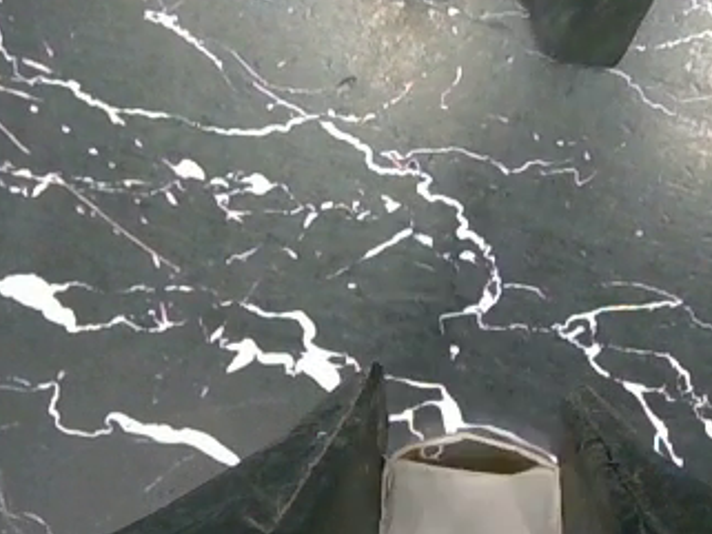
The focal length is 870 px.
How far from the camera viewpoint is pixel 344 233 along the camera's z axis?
0.280m

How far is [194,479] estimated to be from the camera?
0.309 metres

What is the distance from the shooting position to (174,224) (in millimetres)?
288

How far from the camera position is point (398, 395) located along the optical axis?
290 mm

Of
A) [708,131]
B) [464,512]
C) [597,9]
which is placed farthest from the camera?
[708,131]

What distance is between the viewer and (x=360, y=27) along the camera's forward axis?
0.264 metres

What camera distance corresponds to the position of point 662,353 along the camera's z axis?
0.892 ft

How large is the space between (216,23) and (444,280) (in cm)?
10.4

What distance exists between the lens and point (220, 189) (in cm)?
28.3

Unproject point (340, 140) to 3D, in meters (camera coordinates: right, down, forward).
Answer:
(-0.004, -0.039, 0.273)

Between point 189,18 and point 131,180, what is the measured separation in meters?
0.054

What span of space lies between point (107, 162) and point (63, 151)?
0.047 feet

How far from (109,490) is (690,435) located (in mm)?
201

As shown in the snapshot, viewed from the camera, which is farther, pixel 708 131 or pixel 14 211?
pixel 14 211

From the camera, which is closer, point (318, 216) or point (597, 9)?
point (597, 9)

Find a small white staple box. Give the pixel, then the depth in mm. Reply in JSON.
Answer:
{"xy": [473, 504], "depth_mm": 136}

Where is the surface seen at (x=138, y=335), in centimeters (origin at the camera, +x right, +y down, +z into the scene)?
(-7.1, 2.3, 29.9)

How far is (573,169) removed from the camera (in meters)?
0.263
